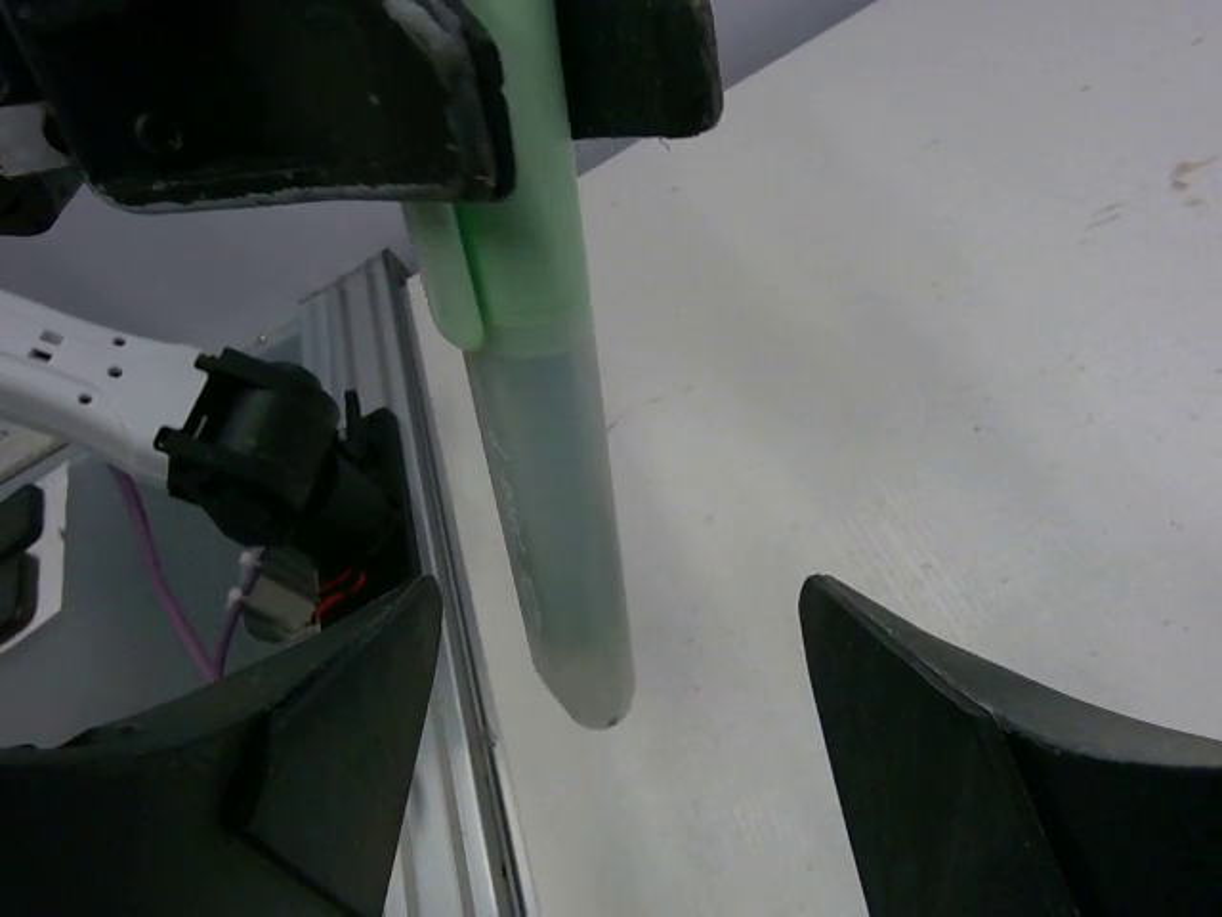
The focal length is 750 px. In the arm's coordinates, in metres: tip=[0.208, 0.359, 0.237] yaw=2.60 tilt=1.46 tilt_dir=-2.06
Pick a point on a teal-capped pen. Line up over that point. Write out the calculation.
Teal-capped pen: at (503, 266)
Going straight down, the gripper lands at: (619, 560)
Gap right in the image: about 0.018 m (measured in the arm's xy plane; from this camera angle, the point appears left of the landing spot)
Gap up in the image: about -0.001 m
Image right, in the arm's axes = (cos(yaw), sin(yaw)) = (cos(2.60), sin(2.60)) = (-0.857, 0.516)
Image up, in the arm's axes = (-sin(yaw), cos(yaw)) = (-0.516, -0.857)
Move = gap right * image right + gap up * image up = 0.018 * (-0.857, 0.516) + (-0.001) * (-0.516, -0.857) = (-0.015, 0.010) m
Goal = tip + move = (0.208, 0.359) + (-0.015, 0.010) = (0.193, 0.369) m
Distance to move = sqrt((-0.015)^2 + 0.010^2) = 0.018 m
Lined up before moving (within 0.02 m)? 0.018 < 0.02, so yes
